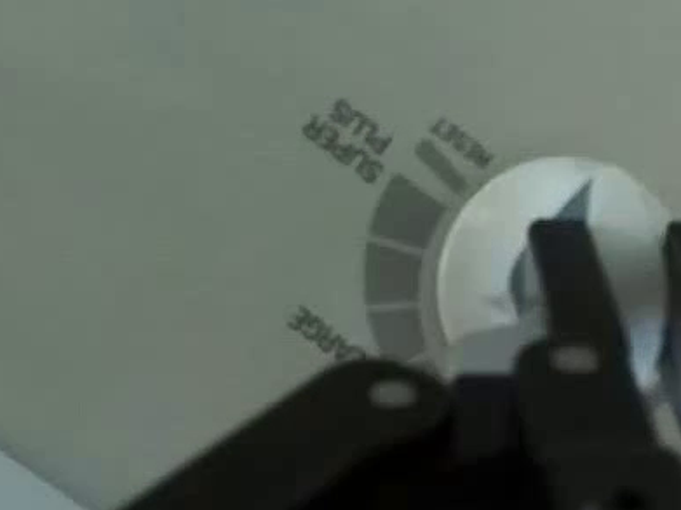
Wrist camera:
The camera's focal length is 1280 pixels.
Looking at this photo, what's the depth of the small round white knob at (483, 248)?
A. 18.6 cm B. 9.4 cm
A

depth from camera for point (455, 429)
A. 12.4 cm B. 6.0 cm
A

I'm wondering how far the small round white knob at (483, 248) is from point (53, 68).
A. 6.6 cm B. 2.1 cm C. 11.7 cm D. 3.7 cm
A

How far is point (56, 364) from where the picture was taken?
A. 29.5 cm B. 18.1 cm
B

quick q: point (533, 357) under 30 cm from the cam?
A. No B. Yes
B

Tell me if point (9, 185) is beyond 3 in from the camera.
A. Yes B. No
A

